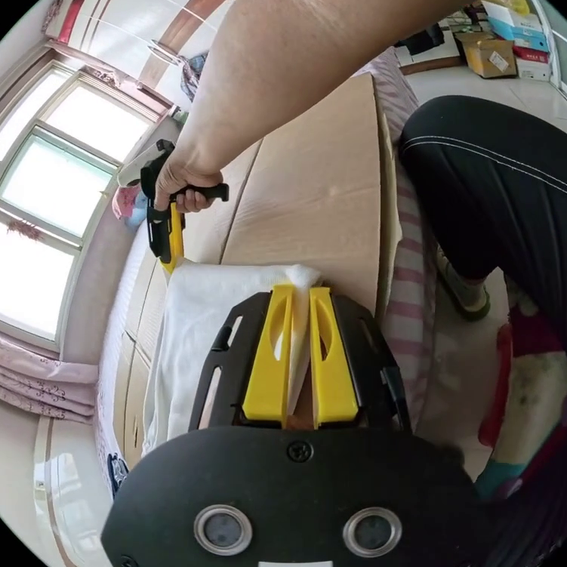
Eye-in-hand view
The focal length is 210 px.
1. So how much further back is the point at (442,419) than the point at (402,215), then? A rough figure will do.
Approximately 0.35 m.
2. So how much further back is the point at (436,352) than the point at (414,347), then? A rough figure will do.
Approximately 0.49 m.
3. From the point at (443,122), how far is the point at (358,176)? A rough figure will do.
Approximately 0.16 m.
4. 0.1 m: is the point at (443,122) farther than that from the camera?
Yes.
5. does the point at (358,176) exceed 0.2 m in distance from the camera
Yes.
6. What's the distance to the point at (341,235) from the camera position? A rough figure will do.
Approximately 0.27 m.
